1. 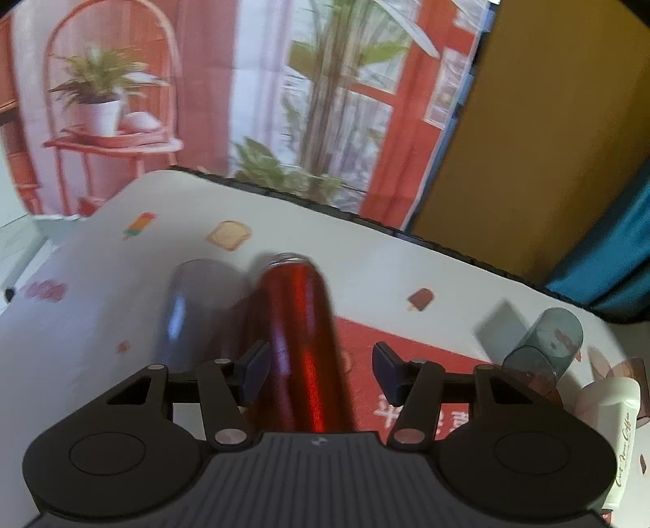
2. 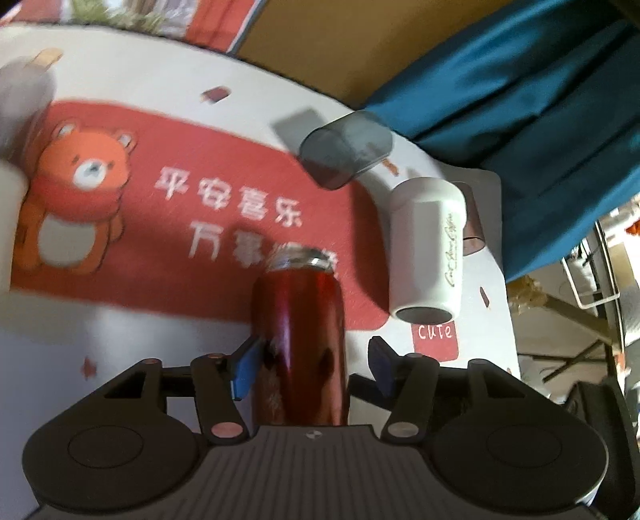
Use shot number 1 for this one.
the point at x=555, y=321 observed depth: 0.245m
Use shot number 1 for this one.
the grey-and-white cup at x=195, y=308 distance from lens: 0.184m
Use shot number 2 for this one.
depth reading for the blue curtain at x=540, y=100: 0.278m
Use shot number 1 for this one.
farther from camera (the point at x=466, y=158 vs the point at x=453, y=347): the point at x=466, y=158
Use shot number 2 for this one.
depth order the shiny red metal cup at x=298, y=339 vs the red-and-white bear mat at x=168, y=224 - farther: the red-and-white bear mat
